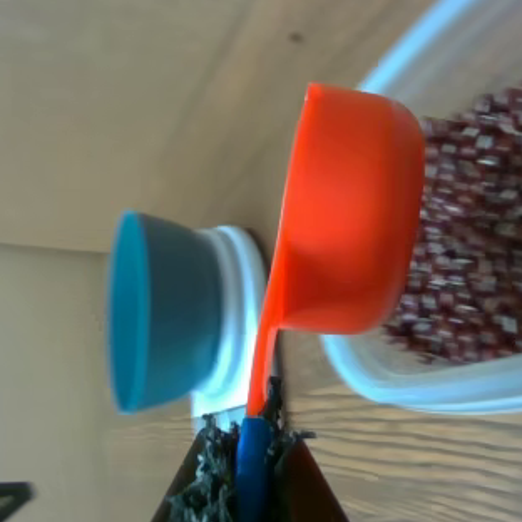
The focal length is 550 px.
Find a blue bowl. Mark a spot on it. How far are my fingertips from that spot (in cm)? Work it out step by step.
Where the fingertips would meet: at (265, 457), depth ≈ 9.5 cm
Blue bowl: at (164, 300), depth ≈ 38.3 cm
Ahead = object depth - fingertip depth = 38.3 - 9.5 = 28.8 cm
Right of the fingertips ≈ -7.1 cm
Down from the fingertips ≈ -0.5 cm
Straight-line distance = sqrt(ahead^2 + right^2 + down^2) = sqrt(28.8^2 + (-7.1)^2 + (-0.5)^2) = 29.7 cm
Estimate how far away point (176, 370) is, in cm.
40.0
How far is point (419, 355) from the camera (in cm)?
20.6
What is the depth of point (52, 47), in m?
0.574
